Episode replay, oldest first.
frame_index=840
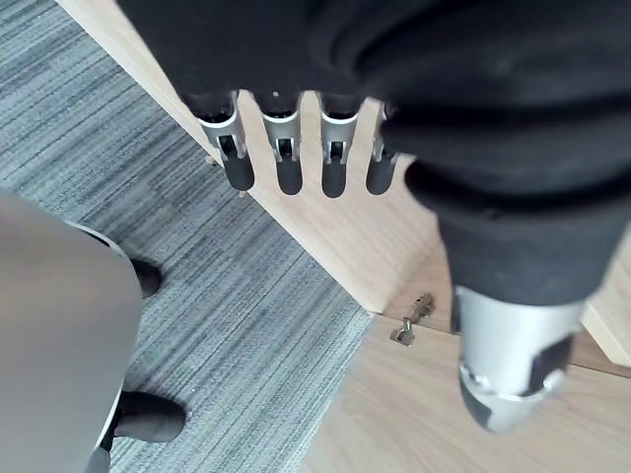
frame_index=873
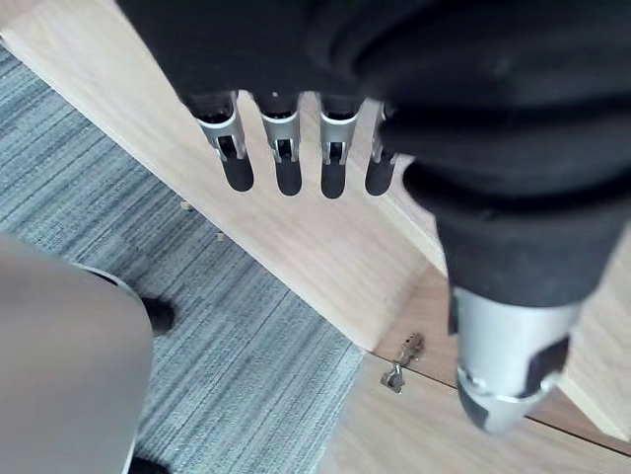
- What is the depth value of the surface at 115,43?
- 49.3 cm
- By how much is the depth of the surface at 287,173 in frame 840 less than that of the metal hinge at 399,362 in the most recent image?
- 32.6 cm
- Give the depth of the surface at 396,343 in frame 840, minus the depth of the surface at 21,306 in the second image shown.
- 38.4 cm
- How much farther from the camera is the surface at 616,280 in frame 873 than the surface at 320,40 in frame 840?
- 18.2 cm
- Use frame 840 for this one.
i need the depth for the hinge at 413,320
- 51.9 cm
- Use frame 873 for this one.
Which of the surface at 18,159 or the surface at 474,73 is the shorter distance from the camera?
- the surface at 474,73
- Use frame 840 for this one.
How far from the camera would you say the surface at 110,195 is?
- 51.2 cm
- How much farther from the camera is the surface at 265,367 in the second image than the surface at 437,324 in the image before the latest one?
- 9.8 cm
